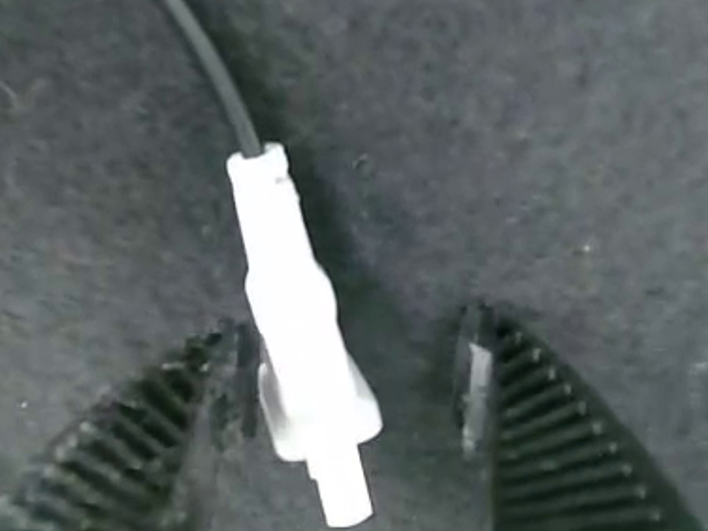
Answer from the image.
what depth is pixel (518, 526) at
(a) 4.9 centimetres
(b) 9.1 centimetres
b
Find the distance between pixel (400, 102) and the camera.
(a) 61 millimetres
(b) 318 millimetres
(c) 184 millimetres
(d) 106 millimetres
d
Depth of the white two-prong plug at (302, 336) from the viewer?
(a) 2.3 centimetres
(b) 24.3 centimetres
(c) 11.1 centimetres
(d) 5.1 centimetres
c
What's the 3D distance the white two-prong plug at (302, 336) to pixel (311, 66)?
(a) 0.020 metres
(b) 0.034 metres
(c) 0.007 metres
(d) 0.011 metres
b
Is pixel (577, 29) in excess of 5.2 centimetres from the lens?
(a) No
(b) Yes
b
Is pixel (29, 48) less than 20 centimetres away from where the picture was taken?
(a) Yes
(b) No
a
